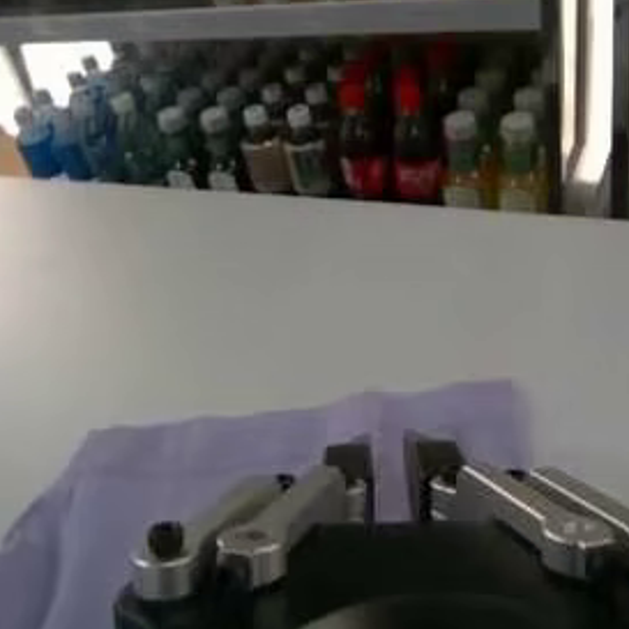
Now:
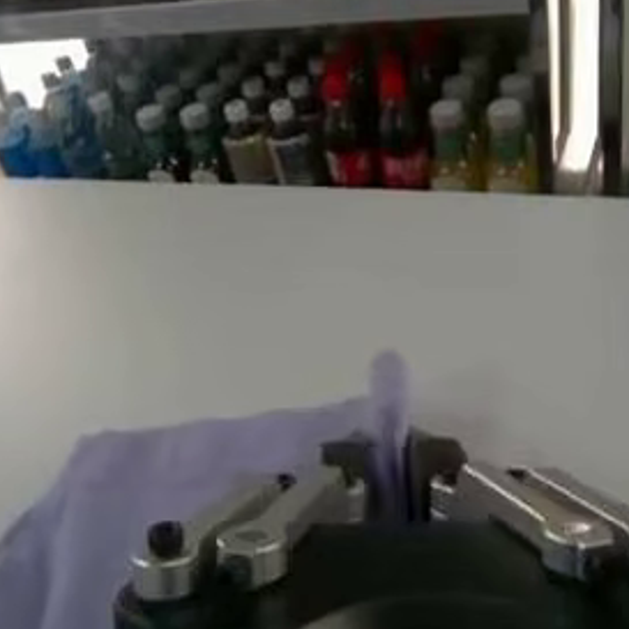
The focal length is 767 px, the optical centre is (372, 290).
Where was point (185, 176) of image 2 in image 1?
[203, 178]
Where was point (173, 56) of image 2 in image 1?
[196, 60]
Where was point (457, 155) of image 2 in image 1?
[469, 166]
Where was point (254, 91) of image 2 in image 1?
[273, 96]
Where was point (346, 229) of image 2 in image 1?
[347, 241]
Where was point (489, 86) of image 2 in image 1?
[504, 99]
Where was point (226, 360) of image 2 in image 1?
[228, 362]
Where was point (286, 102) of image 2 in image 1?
[304, 108]
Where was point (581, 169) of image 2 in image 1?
[594, 181]
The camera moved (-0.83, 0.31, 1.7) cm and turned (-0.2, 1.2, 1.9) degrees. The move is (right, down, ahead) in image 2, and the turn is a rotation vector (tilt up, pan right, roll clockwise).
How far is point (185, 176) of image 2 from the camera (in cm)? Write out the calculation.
Match in image 1: (203, 178)
Lens distortion: small
Without the rotation = (203, 178) rotated by (0.2, -1.2, -1.9) degrees = (182, 181)
Disparity in y = 181 − 176 = 5 px, too small to triangulate
Estimated depth ≈ 111.1 cm
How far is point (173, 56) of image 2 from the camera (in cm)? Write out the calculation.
Match in image 1: (196, 60)
Lens distortion: small
Without the rotation = (196, 60) rotated by (0.2, -1.2, -1.9) degrees = (171, 62)
Disparity in y = 62 − 56 = 6 px, too small to triangulate
Estimated depth ≈ 118.8 cm
